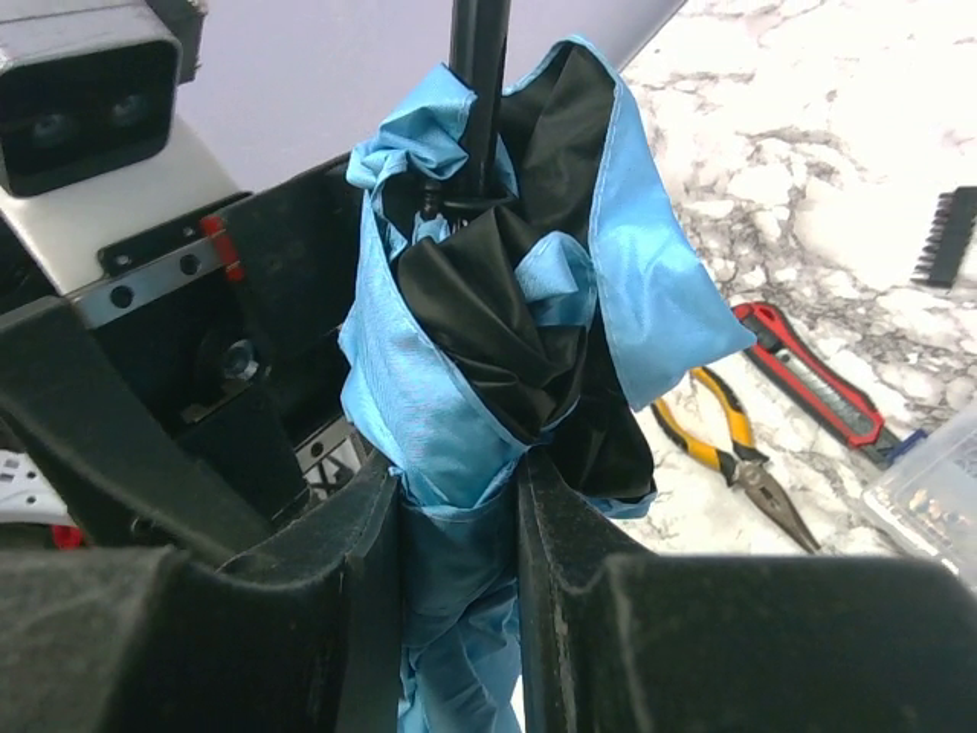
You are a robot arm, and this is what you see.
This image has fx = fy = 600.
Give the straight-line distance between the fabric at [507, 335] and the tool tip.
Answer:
Estimated at 6.4 cm.
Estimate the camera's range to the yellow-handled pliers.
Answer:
It's roughly 42.2 cm from the lens.
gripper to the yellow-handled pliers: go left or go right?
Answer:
I'd say right.
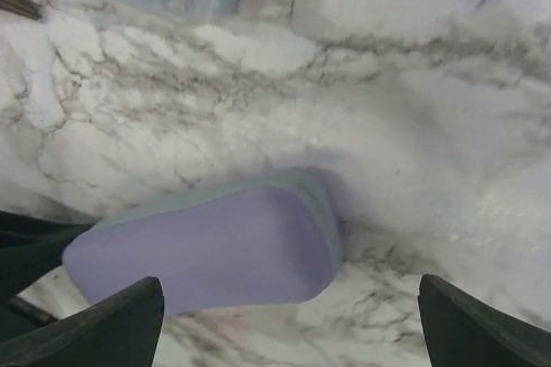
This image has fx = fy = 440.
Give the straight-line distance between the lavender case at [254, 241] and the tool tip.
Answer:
Estimated at 6.5 cm.
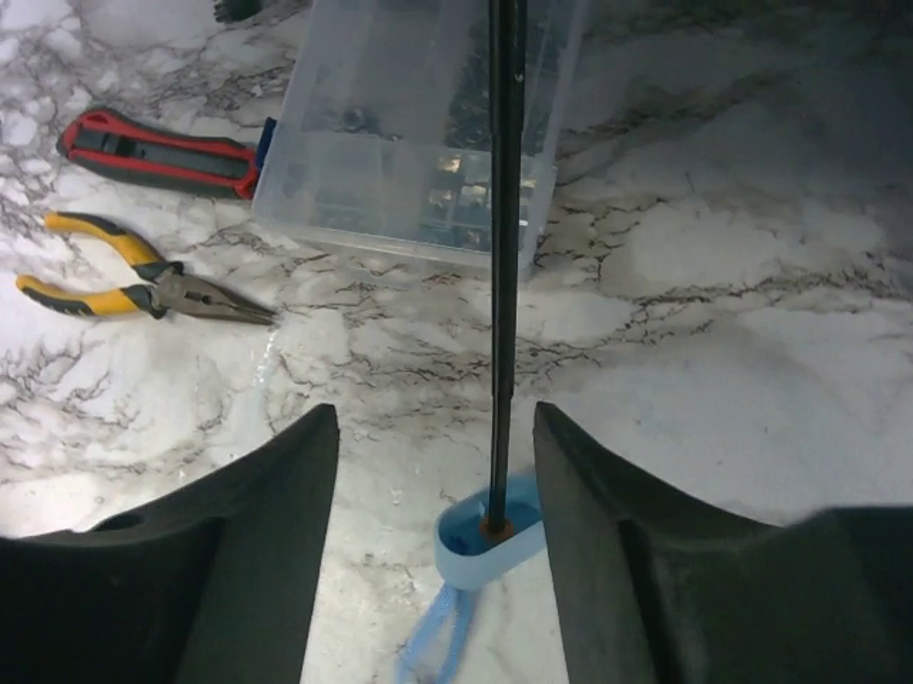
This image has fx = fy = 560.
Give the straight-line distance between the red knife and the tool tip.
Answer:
Estimated at 29.3 cm.
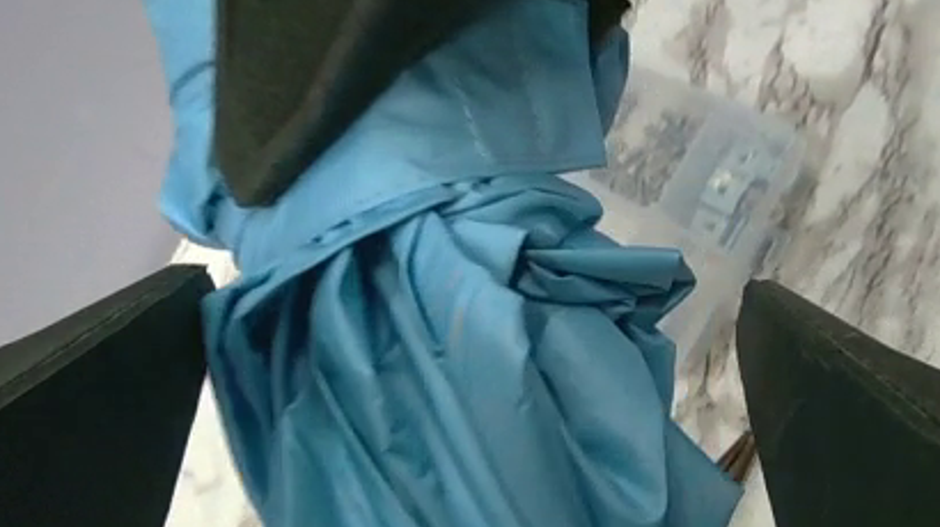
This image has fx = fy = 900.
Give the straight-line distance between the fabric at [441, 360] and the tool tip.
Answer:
Estimated at 3.0 cm.
